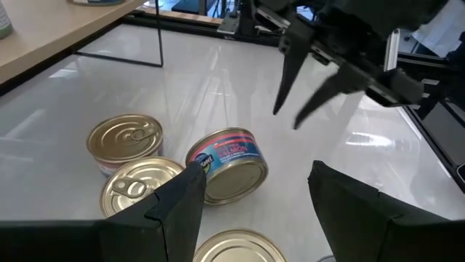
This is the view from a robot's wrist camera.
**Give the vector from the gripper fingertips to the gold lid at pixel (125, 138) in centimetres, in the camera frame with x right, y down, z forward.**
(-14.3, -1.3, 17.4)

